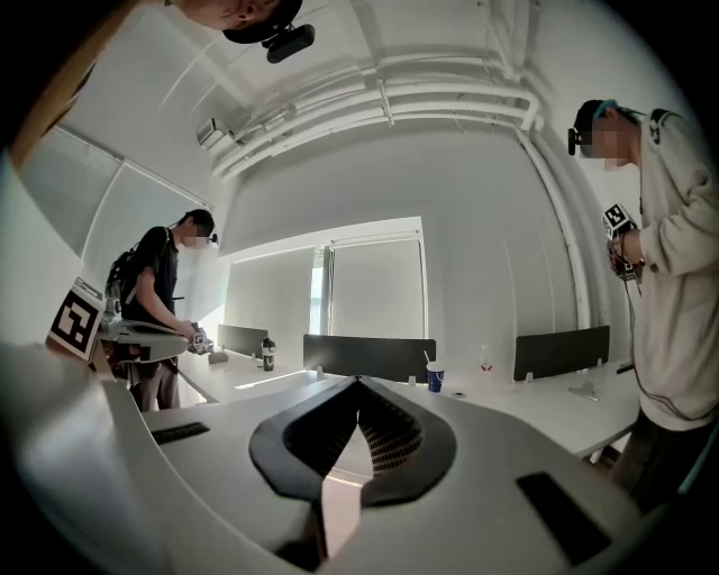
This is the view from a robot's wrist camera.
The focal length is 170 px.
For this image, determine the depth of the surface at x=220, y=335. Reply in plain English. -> Relative to the camera, the surface at x=220, y=335 sits at a depth of 135 centimetres.
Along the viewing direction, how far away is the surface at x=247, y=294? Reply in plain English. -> Relative to the camera, the surface at x=247, y=294 sits at a depth of 154 centimetres.
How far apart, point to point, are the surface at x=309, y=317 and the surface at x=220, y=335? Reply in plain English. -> The distance of the surface at x=309, y=317 from the surface at x=220, y=335 is about 97 centimetres.
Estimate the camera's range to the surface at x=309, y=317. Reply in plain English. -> The surface at x=309, y=317 sits 130 centimetres from the camera.
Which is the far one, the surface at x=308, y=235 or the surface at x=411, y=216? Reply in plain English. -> Looking at the surface at x=308, y=235 and the surface at x=411, y=216, the one further back is the surface at x=308, y=235.
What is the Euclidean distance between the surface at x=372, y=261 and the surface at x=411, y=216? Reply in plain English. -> The segment joining the surface at x=372, y=261 and the surface at x=411, y=216 has a length of 43 centimetres.
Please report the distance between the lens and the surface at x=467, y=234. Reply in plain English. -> Along the camera's viewing axis, the surface at x=467, y=234 is 96 centimetres out.
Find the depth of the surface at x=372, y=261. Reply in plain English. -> The surface at x=372, y=261 has a depth from the camera of 129 centimetres.
